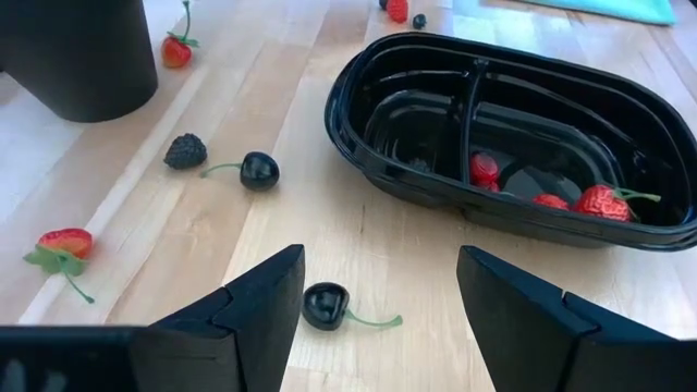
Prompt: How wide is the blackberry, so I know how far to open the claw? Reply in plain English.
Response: 2.3 centimeters wide.

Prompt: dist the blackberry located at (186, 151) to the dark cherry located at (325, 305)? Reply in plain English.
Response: They're about 14.0 centimeters apart.

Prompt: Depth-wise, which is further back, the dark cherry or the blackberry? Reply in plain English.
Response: The more distant is the blackberry.

